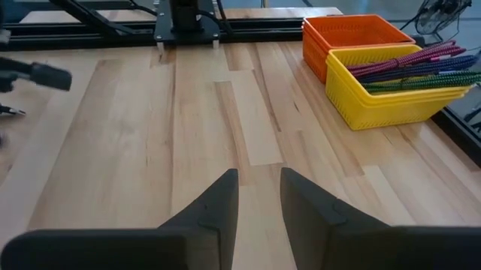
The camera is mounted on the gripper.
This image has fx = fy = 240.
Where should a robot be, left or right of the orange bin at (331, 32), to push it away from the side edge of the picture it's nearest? Right.
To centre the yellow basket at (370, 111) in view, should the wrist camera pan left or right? Right.
